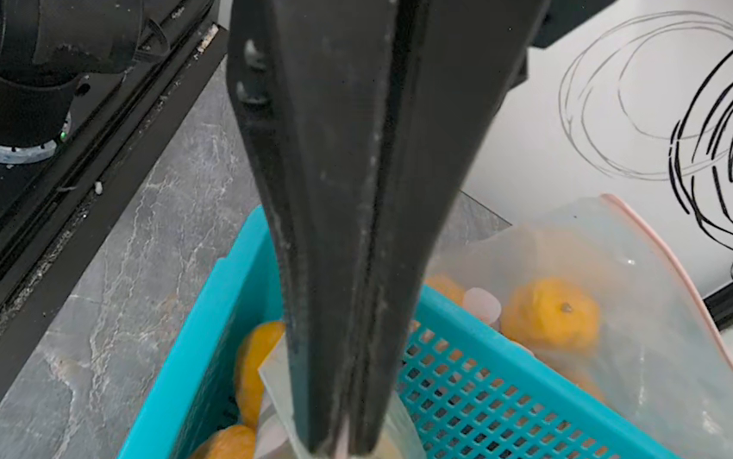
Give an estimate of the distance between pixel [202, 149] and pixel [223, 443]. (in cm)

approx 23.5 cm

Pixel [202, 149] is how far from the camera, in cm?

Maybe 45.2 cm.

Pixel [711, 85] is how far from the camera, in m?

Somewhere near 0.612 m.

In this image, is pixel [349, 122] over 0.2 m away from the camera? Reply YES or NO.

NO.

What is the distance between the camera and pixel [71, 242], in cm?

Maybe 35.1 cm.

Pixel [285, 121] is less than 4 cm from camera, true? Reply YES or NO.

NO.

